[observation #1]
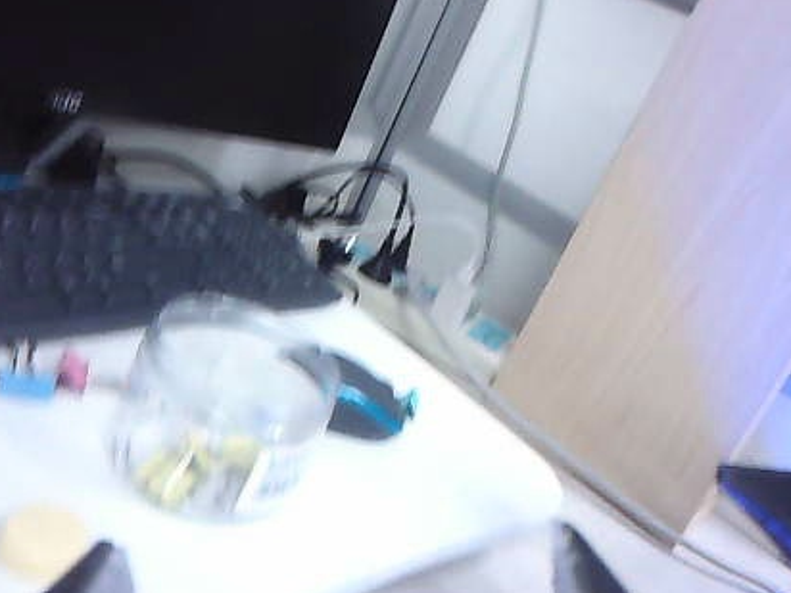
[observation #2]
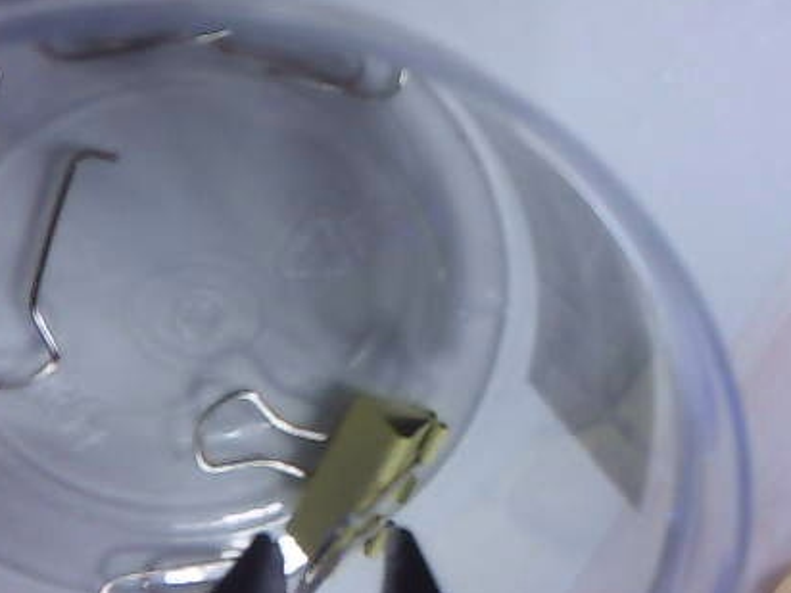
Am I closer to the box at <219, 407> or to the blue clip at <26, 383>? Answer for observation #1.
Should be the box.
